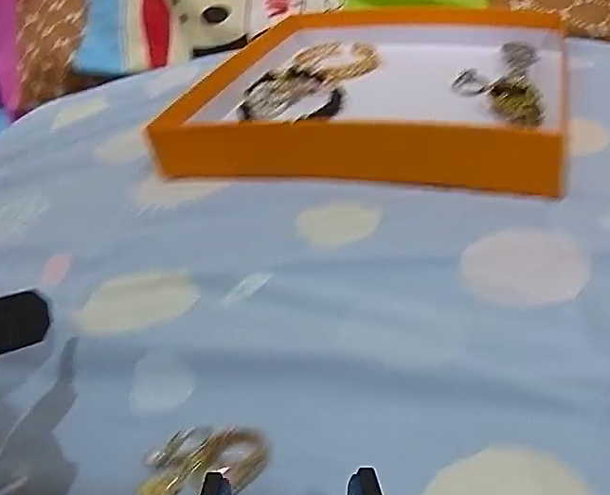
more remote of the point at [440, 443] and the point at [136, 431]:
the point at [136, 431]
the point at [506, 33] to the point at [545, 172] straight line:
20.5 cm
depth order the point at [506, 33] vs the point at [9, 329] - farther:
the point at [506, 33]
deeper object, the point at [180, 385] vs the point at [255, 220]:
the point at [255, 220]
